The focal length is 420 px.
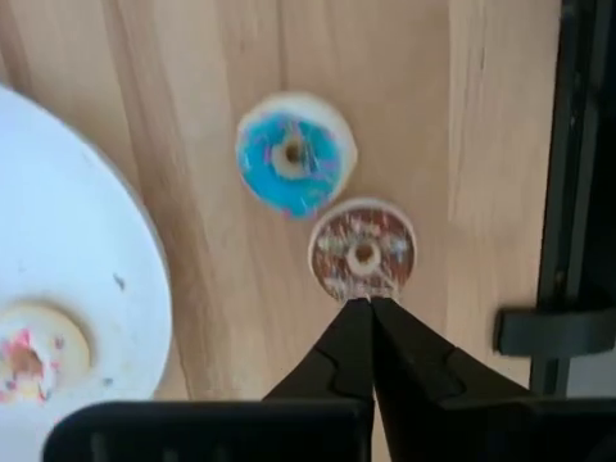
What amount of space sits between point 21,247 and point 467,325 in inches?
8.65

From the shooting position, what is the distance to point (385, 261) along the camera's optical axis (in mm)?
179

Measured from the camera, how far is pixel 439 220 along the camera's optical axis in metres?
0.189

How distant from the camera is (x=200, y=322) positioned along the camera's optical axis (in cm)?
21.3

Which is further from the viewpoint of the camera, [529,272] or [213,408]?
[529,272]

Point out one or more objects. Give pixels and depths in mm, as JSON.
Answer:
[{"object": "tiny blue donut", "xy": [295, 136], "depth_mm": 166}, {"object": "tiny brown donut", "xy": [361, 250], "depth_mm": 185}, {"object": "black frame rail", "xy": [574, 193], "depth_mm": 181}]

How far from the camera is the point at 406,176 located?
18.3cm

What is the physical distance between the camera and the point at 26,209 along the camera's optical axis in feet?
0.638

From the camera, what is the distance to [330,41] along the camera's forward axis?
168mm

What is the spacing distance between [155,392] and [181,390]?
0.046 ft

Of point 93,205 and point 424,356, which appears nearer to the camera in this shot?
point 424,356

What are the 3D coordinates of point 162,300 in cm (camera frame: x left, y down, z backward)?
(6.7, 3.2, -19.5)

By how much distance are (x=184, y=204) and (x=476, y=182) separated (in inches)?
5.22

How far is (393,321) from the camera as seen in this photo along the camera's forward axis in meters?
0.088

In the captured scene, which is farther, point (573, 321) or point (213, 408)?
point (573, 321)

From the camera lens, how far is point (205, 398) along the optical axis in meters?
0.232

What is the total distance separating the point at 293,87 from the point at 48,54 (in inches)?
4.00

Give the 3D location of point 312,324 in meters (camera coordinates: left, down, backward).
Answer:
(-0.002, 0.047, -0.210)
